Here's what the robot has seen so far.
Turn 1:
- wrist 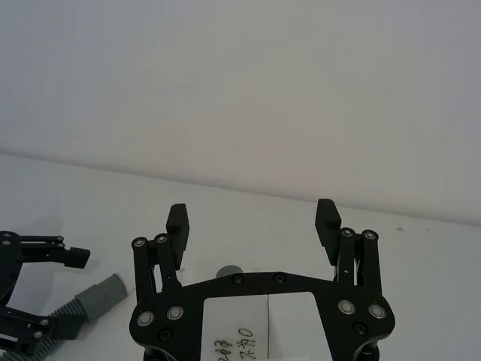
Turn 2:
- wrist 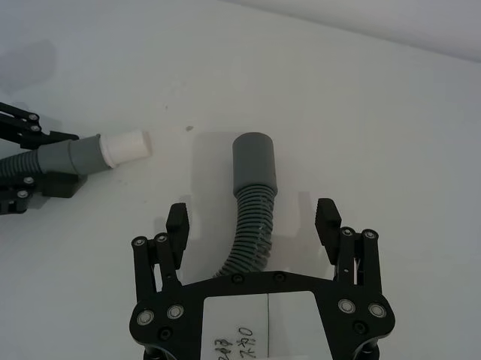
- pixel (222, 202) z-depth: 200 mm
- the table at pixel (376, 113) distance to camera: 235 mm
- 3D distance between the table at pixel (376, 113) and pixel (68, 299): 251 mm
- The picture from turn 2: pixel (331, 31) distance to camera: 282 mm
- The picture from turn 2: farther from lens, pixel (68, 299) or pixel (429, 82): pixel (429, 82)
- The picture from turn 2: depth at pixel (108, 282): 175 mm
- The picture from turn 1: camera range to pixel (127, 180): 452 mm
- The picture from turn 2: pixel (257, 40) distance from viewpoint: 271 mm
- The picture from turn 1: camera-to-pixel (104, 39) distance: 390 mm
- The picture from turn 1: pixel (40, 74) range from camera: 425 mm
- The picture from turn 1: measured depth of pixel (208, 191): 455 mm
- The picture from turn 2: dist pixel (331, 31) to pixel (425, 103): 112 mm
